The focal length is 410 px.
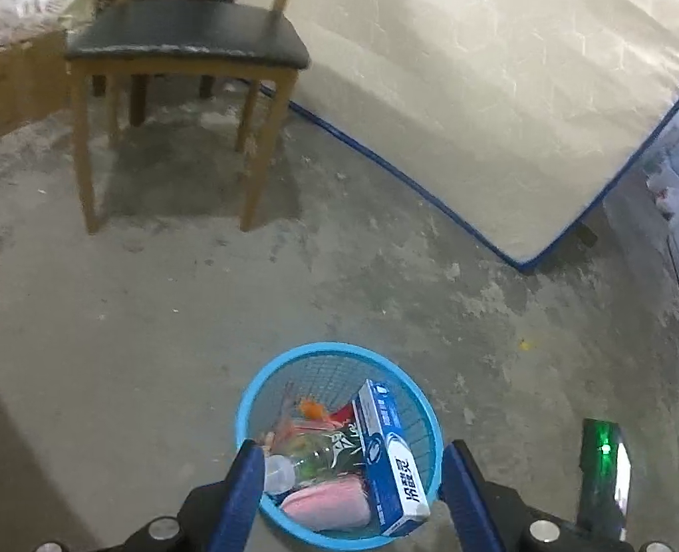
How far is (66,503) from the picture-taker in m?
0.426

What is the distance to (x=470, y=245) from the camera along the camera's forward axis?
3.730 feet

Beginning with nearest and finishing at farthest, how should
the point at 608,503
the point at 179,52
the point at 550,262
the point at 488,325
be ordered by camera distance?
the point at 608,503, the point at 179,52, the point at 488,325, the point at 550,262

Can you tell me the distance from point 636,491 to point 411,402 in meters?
0.879

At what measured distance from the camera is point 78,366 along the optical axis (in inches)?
22.35

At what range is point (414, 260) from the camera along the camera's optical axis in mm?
1006

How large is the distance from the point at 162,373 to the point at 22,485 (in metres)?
0.305

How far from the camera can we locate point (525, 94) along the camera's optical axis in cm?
90.6

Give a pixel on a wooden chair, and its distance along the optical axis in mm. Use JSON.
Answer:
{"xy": [188, 48], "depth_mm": 529}

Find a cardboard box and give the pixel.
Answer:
(12,78)

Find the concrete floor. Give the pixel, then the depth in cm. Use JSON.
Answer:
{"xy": [82, 318], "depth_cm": 62.2}

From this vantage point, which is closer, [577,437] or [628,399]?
[577,437]

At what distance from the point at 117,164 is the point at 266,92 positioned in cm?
60.4

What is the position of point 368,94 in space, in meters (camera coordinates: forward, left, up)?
(1.137, -0.082, 0.546)

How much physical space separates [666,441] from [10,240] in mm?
1921

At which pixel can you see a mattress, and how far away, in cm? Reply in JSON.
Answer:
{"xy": [513, 58], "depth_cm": 87.6}

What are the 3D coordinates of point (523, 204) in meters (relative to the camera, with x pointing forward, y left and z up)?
(1.049, -0.504, 0.214)

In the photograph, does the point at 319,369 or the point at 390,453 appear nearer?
the point at 390,453

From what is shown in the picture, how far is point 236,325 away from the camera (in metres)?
0.721

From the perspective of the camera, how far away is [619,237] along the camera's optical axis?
1.800 meters

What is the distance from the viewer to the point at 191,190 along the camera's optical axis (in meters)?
0.907
